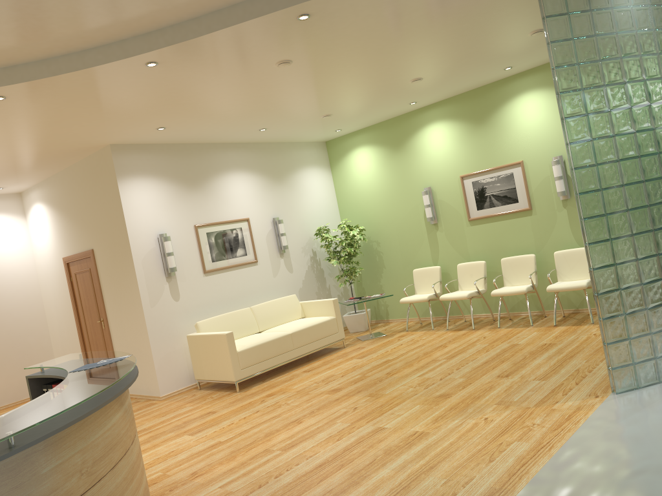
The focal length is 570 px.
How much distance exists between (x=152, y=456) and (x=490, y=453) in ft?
9.97

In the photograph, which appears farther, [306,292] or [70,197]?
[306,292]

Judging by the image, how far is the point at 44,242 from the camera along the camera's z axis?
29.9 feet

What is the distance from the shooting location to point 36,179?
8.62 meters

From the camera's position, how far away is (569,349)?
19.8 feet

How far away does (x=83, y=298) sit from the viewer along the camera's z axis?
27.9 ft

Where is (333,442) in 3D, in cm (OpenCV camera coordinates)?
(2, 158, 465)

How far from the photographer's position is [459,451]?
3997mm

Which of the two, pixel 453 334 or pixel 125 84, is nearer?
pixel 125 84

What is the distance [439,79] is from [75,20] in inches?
181

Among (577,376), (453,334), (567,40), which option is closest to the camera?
(567,40)

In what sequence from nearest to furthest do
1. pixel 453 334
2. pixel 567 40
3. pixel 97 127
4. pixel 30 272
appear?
pixel 567 40 < pixel 97 127 < pixel 453 334 < pixel 30 272

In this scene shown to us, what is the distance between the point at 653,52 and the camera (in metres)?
4.66

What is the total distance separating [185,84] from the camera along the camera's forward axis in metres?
5.51

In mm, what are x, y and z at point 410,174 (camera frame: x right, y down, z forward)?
(1283, -1179, 9212)

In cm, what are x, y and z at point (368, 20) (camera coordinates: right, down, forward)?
(31, -189, 477)

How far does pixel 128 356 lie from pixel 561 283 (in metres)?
5.56

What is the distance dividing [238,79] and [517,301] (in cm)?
510

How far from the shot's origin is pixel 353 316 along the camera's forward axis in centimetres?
950

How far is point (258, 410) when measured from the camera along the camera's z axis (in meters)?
6.03

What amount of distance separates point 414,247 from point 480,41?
403 centimetres

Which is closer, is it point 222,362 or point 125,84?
point 125,84

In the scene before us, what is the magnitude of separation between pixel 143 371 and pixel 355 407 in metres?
3.45
